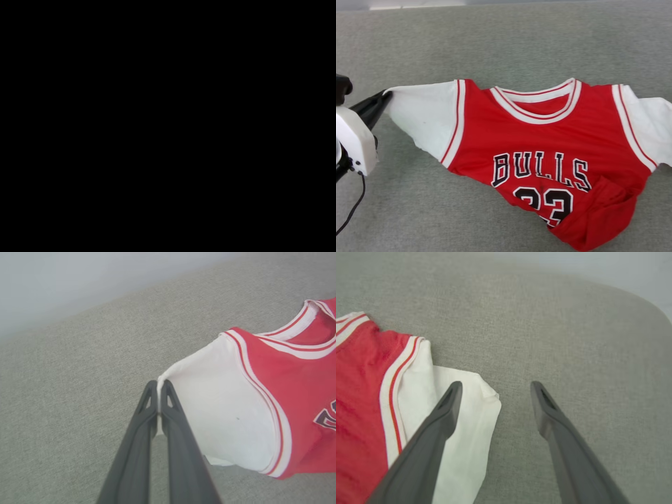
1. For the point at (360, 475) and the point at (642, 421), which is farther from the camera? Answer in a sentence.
Of the point at (360, 475) and the point at (642, 421), the one sitting further away is the point at (642, 421).
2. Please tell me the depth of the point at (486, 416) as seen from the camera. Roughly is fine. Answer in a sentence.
The distance between the lens and the point at (486, 416) is 17 cm.
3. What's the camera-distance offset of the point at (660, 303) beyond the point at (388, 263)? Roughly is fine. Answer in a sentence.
The front-to-back separation from the point at (388, 263) back to the point at (660, 303) is 26 cm.
